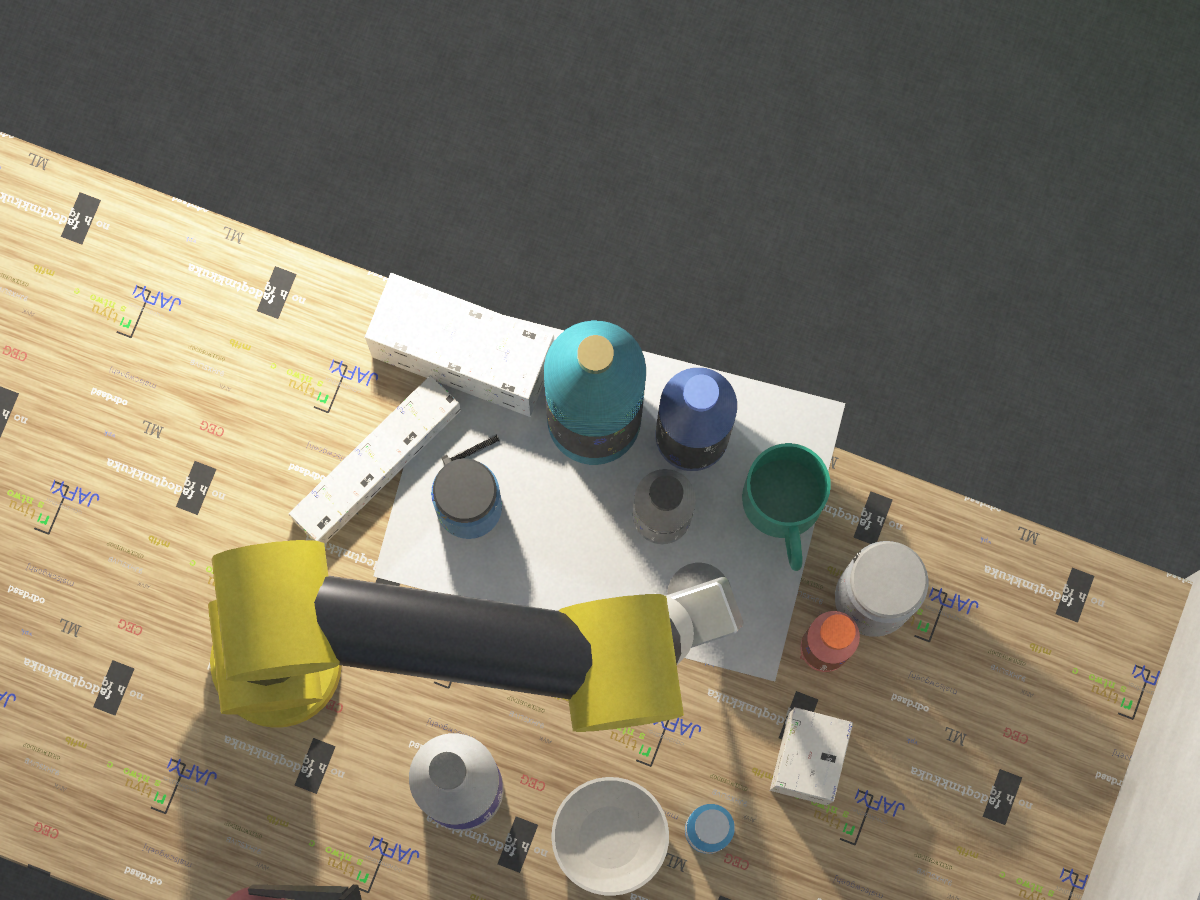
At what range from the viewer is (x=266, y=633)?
7.455ft

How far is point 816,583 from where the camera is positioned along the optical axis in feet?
8.918

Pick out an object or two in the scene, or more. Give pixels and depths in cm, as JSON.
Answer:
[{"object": "box", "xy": [459, 344], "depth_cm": 265.7}]

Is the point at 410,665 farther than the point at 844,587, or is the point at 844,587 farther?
the point at 844,587

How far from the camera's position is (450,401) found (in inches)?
106.28

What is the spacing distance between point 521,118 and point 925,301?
0.558 meters

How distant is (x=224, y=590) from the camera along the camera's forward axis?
90.36 inches

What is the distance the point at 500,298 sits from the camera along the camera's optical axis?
366.8 centimetres

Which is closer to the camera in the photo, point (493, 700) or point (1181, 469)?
point (493, 700)

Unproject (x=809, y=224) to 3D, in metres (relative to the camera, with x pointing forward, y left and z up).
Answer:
(3.686, -0.263, 0.283)

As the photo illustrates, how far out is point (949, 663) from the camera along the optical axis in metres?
2.707

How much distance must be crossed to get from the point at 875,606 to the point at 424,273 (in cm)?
124.8

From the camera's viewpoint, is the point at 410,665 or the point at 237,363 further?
the point at 237,363

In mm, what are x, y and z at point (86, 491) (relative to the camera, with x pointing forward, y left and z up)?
(2728, 477, -39)

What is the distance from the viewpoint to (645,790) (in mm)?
2644

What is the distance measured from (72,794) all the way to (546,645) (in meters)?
0.593

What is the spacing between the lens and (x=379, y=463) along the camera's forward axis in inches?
105.89

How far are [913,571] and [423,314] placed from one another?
50.0 cm
